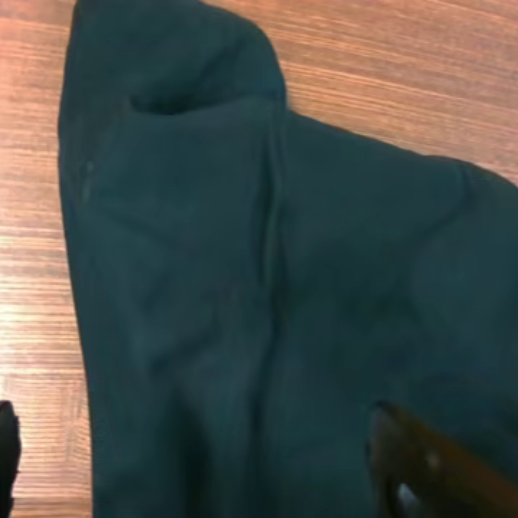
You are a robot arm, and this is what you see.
> Which way should the end effector shift to line up with the flat black cloth at 284,289, left or right?
right
